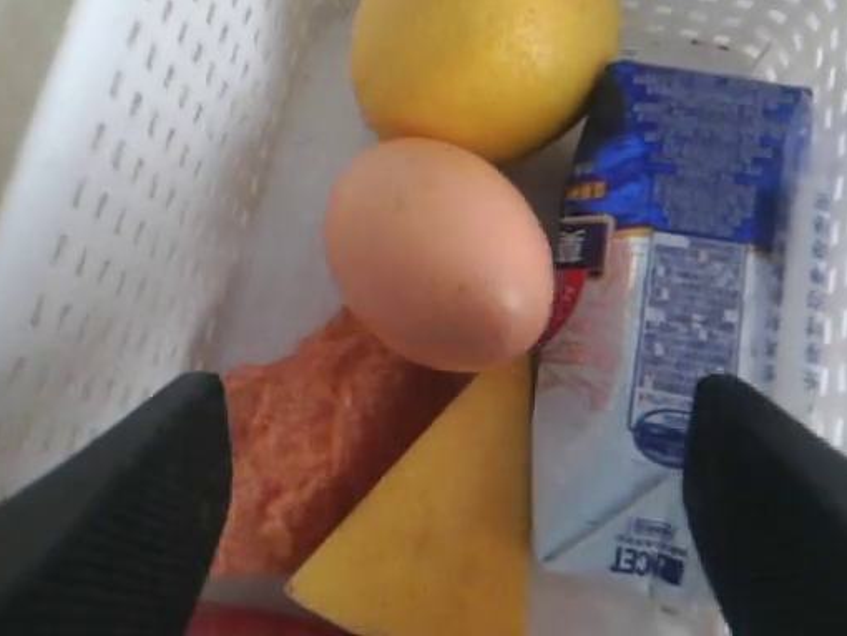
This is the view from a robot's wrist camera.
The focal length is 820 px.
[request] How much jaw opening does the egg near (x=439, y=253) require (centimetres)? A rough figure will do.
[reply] About 5 centimetres
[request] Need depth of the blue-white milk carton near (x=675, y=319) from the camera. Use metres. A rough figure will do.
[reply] About 0.16 metres
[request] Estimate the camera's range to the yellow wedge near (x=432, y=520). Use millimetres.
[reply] About 162 millimetres
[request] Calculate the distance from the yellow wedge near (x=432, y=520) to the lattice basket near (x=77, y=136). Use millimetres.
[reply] About 97 millimetres
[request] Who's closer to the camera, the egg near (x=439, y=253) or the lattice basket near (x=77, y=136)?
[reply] The lattice basket
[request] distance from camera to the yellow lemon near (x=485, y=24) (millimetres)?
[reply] About 170 millimetres
